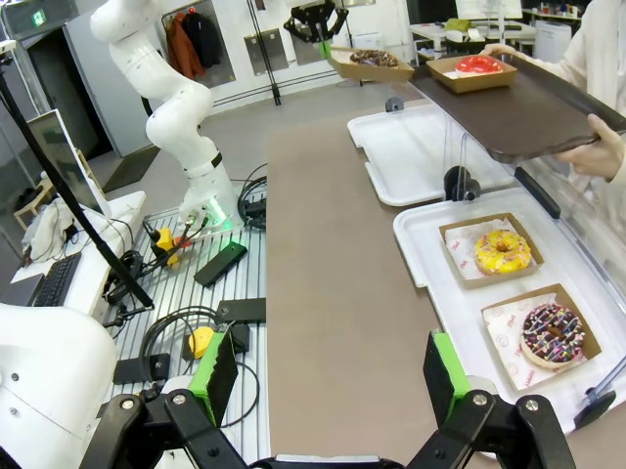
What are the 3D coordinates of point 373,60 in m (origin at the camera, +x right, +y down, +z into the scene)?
(0.109, -0.332, 0.583)

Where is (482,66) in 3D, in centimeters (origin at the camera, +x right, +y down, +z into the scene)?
(29.2, -30.2, 51.1)

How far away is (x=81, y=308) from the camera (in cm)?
79.9

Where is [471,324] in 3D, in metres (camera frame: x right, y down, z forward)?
(0.222, 0.117, 0.455)

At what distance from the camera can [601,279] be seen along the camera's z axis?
0.43m

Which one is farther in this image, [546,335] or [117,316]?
[117,316]

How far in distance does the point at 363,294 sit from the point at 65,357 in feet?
1.41

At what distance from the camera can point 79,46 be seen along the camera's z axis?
300.6 centimetres

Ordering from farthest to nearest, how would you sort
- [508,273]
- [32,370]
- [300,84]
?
[300,84]
[508,273]
[32,370]

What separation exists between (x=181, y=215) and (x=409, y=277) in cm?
72.2

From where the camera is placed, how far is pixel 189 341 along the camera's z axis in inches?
27.91

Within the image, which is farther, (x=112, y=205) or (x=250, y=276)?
(x=112, y=205)

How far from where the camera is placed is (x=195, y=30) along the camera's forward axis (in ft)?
10.52

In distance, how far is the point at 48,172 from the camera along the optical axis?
49.7cm

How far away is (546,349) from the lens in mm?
360

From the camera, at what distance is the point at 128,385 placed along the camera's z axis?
0.66 meters

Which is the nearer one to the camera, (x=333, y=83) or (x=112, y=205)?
(x=112, y=205)

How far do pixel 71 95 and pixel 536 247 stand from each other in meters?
4.83

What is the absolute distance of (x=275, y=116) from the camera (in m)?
3.42

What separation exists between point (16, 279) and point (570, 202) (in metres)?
1.70

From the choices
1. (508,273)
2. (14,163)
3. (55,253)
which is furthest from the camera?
(14,163)

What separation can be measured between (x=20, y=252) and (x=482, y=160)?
3.14 metres

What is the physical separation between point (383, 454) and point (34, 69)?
14.727 feet
